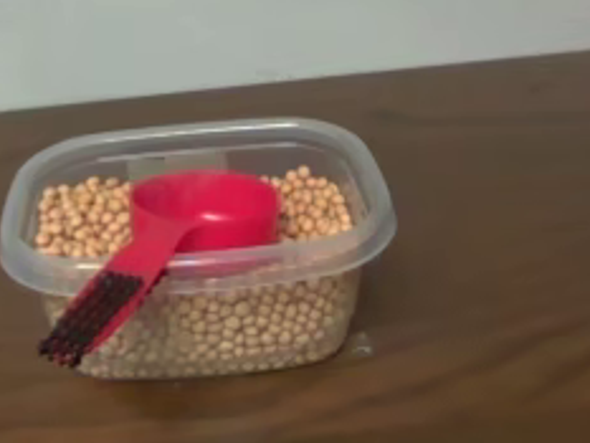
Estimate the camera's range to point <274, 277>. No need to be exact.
305 mm.
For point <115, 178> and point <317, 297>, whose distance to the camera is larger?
Point <115, 178>.
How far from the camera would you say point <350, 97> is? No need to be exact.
595 mm.
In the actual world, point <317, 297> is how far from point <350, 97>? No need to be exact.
293 mm.
